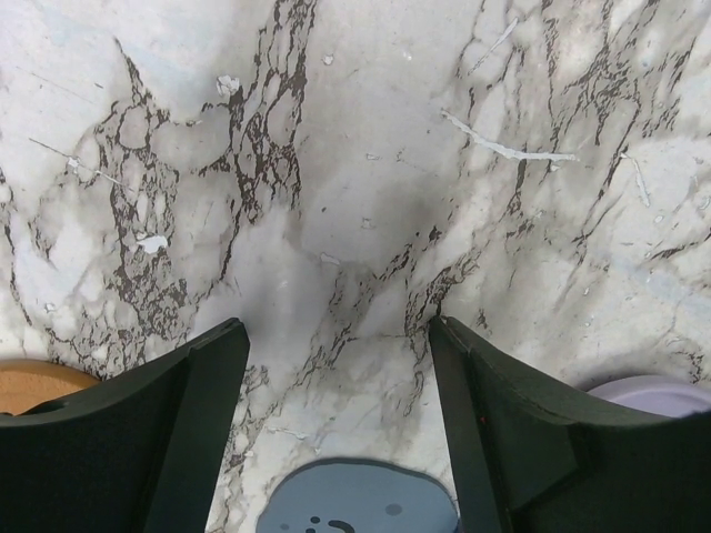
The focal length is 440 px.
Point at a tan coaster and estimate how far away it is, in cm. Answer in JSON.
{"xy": [30, 383], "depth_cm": 15.1}
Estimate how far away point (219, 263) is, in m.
0.143
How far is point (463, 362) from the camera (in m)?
0.110
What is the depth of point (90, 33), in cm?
11.7
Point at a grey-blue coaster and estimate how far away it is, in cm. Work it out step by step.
Position in the image: (331, 494)
Edge pixels: (272, 495), (448, 495)
Size in pixels = 448 - 272 = 176 px
Real size: about 7.4 cm
Depth = focal length * real size / size in pixels = 440 * 7.4 / 176 = 18.5 cm
